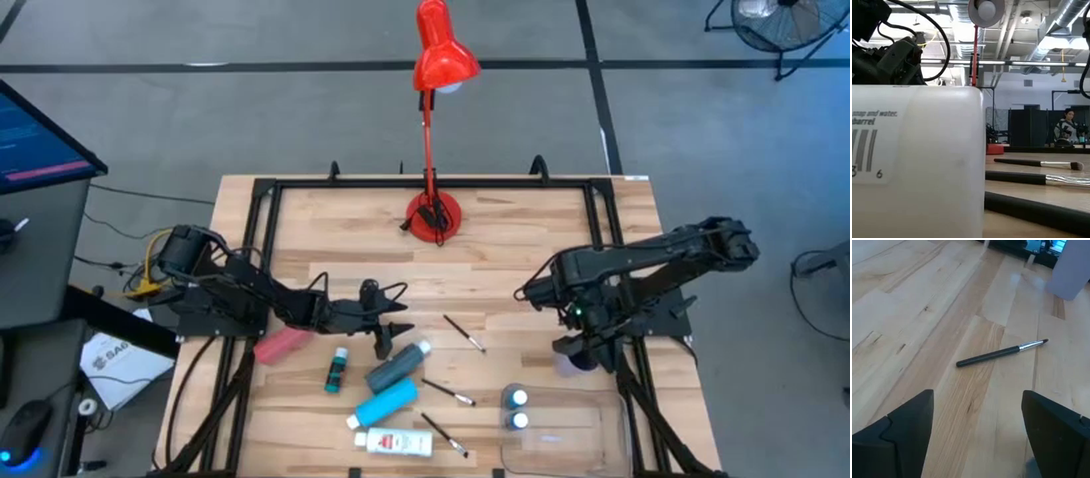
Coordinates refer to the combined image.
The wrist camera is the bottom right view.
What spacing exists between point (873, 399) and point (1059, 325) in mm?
278

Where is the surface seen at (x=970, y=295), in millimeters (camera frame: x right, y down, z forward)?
(-2, -95, 319)

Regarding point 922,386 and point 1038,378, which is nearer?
point 922,386

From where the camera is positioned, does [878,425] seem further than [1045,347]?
No

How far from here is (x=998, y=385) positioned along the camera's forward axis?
214 millimetres

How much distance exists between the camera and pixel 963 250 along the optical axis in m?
0.44

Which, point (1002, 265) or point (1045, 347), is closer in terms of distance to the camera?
point (1045, 347)

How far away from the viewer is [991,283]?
0.37 meters

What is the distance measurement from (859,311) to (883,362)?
0.08 m

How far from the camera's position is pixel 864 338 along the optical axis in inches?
8.15

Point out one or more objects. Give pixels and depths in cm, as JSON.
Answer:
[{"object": "paintbrush", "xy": [1000, 354], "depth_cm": 24.0}]

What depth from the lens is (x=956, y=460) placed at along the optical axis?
154 mm

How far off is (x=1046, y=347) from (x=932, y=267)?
0.22 meters

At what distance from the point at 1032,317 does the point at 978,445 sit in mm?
222

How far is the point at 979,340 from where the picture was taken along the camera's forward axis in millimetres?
253

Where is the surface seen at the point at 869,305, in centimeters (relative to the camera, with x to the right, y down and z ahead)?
(-12.0, -6.3, 24.4)

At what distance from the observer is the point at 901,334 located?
0.741ft

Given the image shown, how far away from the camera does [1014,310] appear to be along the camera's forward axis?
32.3 centimetres
